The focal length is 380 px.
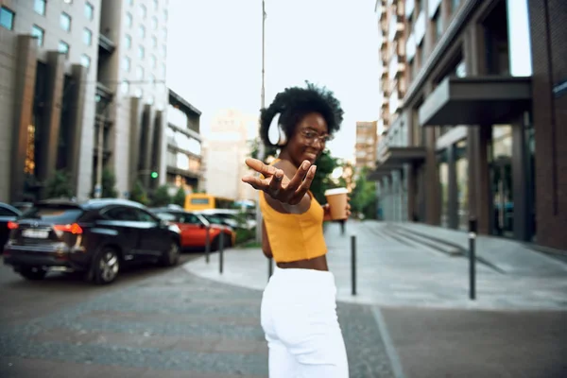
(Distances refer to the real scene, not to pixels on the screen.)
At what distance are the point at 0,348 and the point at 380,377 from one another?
244 centimetres

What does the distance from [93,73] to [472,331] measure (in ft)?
13.7

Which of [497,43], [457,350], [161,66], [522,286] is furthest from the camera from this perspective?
[497,43]

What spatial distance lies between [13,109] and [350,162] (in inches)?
465

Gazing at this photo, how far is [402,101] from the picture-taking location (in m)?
29.9

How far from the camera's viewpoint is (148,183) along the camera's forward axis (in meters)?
5.88

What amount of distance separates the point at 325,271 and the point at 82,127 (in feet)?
5.60

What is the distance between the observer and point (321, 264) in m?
1.55

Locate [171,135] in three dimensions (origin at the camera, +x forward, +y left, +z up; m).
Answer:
(2.99, 0.88, 0.42)

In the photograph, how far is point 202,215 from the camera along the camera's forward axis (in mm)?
15625

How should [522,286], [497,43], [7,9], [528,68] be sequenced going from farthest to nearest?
[497,43], [528,68], [522,286], [7,9]

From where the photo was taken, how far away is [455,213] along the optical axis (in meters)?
19.3

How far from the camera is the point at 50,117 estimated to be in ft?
5.95

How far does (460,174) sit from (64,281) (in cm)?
1758

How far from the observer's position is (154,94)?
250 centimetres

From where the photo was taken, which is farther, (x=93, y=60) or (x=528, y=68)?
(x=528, y=68)

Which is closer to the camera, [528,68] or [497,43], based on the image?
[528,68]

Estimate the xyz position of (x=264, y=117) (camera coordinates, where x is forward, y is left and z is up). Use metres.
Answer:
(1.91, 0.10, 0.36)

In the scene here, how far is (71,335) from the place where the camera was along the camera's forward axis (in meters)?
3.67

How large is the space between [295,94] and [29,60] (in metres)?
1.13

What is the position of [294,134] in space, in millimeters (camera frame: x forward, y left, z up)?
(1665, -48, 238)

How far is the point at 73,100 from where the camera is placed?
204 cm

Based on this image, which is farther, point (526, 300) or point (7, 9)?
point (526, 300)
